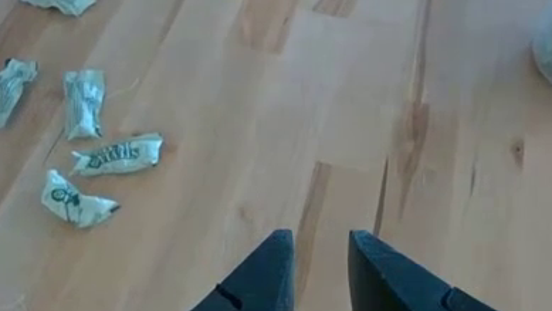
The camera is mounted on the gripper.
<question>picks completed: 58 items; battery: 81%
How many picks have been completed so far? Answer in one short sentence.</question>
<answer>58 items have been picked so far.</answer>
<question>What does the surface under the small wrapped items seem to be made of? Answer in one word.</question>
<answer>Wood</answer>
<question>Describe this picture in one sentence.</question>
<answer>Several small, pale wrapped items with dark lettering lie on the left of a wooden surface, with two dark gripper jaws at the bottom and part of a pale object at the right edge.</answer>
<question>I want to know how far point (23, 304) is from the camera. Use centimetres.</question>
<answer>About 25.0 centimetres</answer>
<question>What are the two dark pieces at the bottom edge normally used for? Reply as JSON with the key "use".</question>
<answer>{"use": "gripping and picking up objects"}</answer>
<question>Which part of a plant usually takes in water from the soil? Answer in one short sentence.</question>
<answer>The roots usually take in water from the soil.</answer>
<question>I'd like the distance from the camera to the loose sachets at (98, 158). Use centimetres.</question>
<answer>About 28.6 centimetres</answer>
